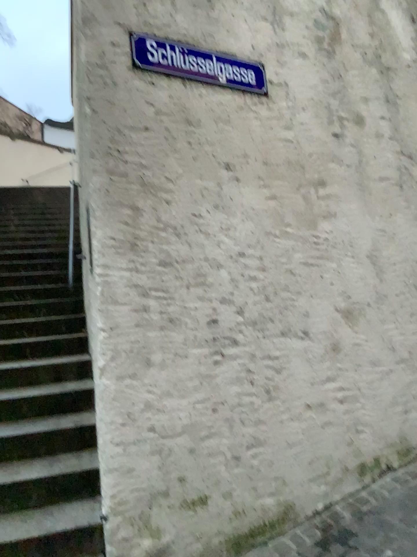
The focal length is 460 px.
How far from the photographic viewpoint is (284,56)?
3084 millimetres

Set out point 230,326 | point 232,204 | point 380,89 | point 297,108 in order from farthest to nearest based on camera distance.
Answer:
1. point 380,89
2. point 297,108
3. point 232,204
4. point 230,326

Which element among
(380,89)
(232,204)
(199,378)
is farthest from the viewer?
(380,89)

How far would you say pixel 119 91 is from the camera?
2367 mm

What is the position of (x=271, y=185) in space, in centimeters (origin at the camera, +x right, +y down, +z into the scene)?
(39, -53, 281)

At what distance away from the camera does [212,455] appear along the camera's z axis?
229 centimetres

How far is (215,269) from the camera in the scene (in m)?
2.50

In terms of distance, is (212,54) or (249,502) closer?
(249,502)

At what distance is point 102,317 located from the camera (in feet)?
7.02

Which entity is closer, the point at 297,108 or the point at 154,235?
the point at 154,235

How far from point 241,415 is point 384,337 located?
1.24m

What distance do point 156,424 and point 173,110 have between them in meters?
1.65

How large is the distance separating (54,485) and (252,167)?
84.7 inches

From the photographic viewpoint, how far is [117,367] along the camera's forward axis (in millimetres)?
2117

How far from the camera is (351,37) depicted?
349 cm

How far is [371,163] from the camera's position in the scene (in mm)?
3334

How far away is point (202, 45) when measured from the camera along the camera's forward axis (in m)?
2.74

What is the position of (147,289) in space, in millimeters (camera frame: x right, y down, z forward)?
(-296, 84, 2285)

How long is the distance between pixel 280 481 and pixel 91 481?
108cm

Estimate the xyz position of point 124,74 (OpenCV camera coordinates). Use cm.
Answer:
(-44, -103, 240)

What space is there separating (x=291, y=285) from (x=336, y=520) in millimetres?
1304

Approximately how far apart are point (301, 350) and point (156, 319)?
3.06 ft

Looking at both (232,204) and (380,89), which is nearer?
(232,204)
